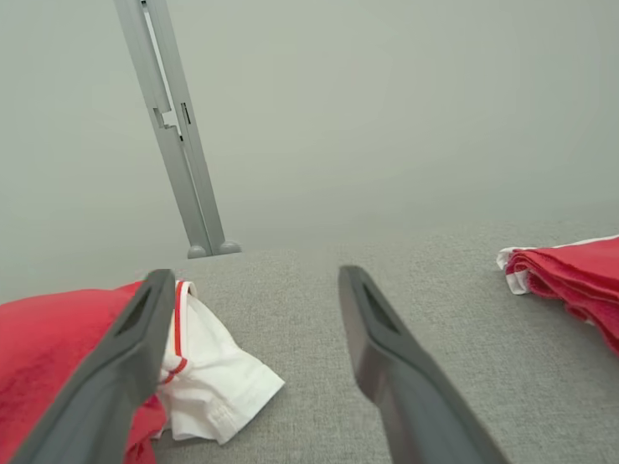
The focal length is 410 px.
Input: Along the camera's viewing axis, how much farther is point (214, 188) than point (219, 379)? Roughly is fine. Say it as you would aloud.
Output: five hundred five millimetres
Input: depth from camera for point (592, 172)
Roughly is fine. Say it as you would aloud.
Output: seven hundred forty millimetres
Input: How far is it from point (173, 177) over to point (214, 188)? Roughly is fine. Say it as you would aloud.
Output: seventy-six millimetres
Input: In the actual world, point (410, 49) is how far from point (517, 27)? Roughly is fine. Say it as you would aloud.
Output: one hundred forty-eight millimetres
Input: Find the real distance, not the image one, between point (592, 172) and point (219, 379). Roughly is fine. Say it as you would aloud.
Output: seven hundred thirty-nine millimetres
